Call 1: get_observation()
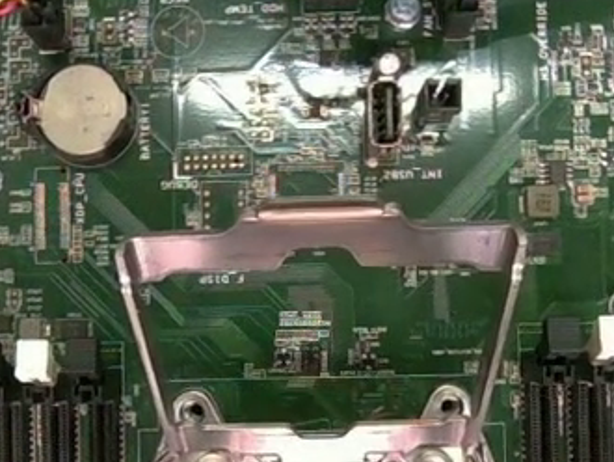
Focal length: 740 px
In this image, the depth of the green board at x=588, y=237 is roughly 163 mm.
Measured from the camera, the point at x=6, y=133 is 168 mm away.
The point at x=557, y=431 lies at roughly 153 mm from the camera.
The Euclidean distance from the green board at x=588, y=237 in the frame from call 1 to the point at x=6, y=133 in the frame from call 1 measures 131 mm.
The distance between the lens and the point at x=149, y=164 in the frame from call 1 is 166 mm.
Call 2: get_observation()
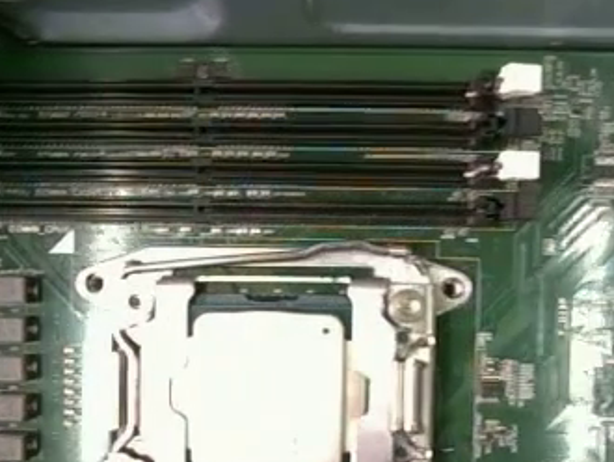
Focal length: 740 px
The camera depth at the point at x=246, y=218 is 195 mm.
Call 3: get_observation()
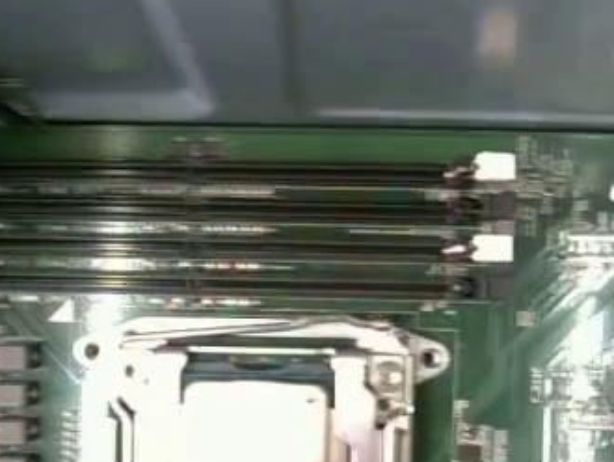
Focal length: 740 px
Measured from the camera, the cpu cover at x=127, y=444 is 194 mm away.
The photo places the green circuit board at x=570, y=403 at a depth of 200 mm.
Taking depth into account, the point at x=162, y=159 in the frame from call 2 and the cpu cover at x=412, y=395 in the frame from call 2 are 89 mm apart.
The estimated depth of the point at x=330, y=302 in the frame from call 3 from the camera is 202 mm.
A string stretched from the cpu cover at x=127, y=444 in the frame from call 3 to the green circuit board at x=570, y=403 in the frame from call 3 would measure 122 mm.
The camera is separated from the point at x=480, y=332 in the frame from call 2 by 192 mm.
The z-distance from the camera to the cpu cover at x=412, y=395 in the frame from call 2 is 184 mm.
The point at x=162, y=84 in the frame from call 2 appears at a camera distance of 198 mm.
